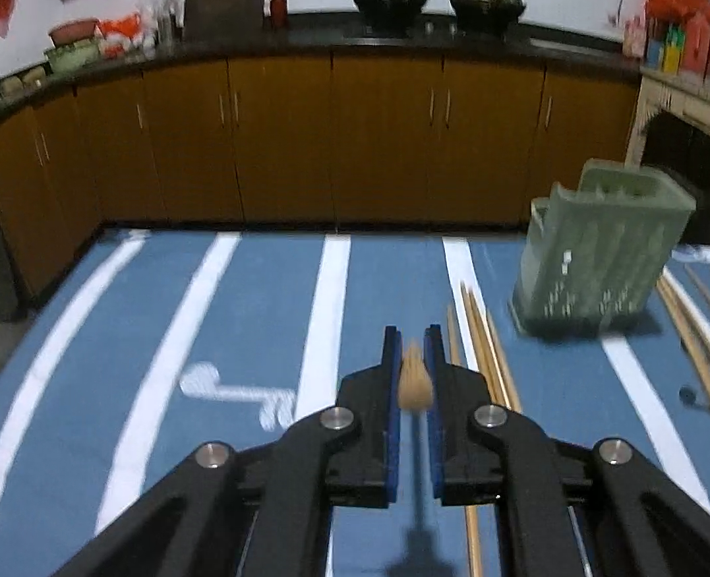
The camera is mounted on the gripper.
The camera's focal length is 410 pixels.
The segment joining the green perforated holder located at x=602, y=262 and the blue striped tablecloth located at x=256, y=324 has a length of 29.5 centimetres.
From where the picture was taken, the blue striped tablecloth located at x=256, y=324 is about 35.3 centimetres away.
In camera coordinates, the point at x=157, y=132 has a depth of 138.1 centimetres.
The green perforated holder located at x=602, y=262 sits 27.3 centimetres from the camera.
Measured from the camera, the point at x=436, y=20 is 150.9 centimetres away.
Measured from the camera, the farther of the point at x=647, y=423 and the point at x=405, y=171 is the point at x=405, y=171.
In this image, the depth of the point at x=116, y=268 is roughly 41.0 centimetres.
